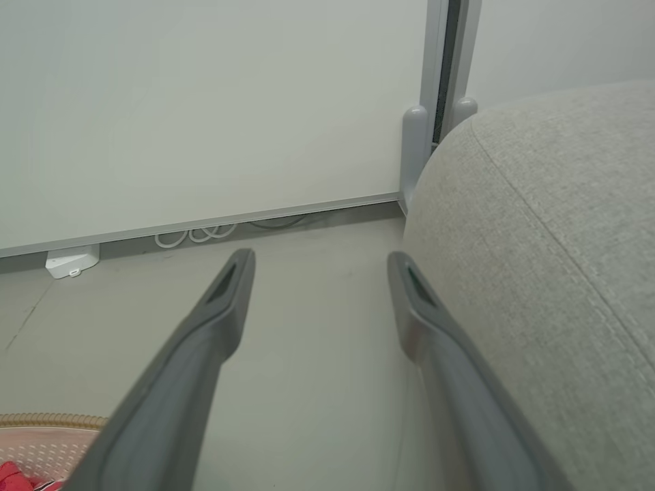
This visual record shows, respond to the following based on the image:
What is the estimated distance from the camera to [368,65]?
0.475 metres

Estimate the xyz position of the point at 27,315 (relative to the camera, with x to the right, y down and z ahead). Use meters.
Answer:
(-0.557, 0.130, 0.597)

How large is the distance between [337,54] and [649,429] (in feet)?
1.610

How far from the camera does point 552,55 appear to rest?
1.617 ft

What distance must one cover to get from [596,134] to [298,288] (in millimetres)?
468

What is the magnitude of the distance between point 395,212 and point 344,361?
1.172 feet

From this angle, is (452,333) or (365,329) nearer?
(452,333)

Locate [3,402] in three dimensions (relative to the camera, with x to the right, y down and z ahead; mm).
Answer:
(-485, 236, 473)

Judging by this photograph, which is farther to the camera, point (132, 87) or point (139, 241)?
point (139, 241)

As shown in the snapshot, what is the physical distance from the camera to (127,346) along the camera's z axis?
0.530m

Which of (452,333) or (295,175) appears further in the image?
(295,175)

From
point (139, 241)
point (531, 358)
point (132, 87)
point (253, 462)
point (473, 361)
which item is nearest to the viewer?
point (473, 361)

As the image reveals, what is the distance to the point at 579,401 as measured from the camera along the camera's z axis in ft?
0.429

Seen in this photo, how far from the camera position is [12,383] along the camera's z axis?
49.6cm

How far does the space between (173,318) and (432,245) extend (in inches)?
18.58

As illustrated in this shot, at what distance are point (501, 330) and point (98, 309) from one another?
658 mm

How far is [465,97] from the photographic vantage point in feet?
1.737

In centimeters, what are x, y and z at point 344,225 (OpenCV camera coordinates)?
(3.6, -4.3, 70.4)

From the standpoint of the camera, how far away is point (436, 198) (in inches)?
10.77

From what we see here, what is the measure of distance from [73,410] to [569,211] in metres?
0.617

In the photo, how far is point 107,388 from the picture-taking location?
479mm

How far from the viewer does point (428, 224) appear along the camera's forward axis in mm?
283

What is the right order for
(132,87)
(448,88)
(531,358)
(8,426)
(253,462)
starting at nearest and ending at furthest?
(531,358) → (8,426) → (253,462) → (132,87) → (448,88)
